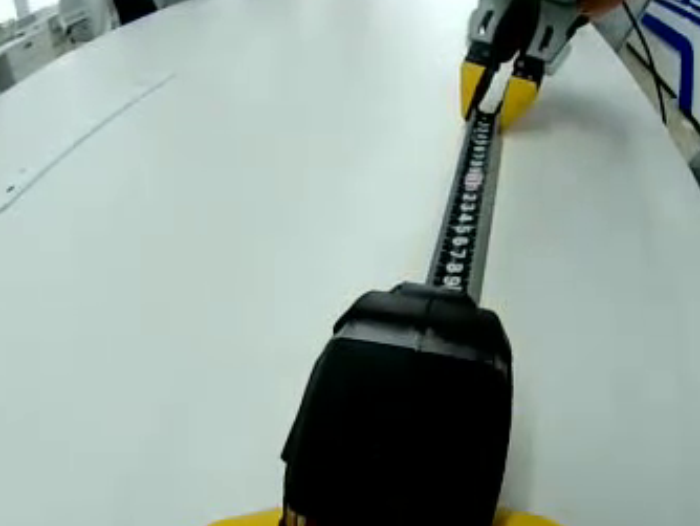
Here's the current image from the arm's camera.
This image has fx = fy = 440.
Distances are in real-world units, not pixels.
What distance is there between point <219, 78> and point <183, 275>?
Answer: 34.3 cm
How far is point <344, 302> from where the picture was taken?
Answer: 21.0 cm
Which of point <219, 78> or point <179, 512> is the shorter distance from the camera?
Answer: point <179, 512>
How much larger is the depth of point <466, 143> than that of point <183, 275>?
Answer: 7.5 cm
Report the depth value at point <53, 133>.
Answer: 44.1 cm
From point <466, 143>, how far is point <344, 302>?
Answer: 16.8 cm
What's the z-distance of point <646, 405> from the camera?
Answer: 15.4 cm
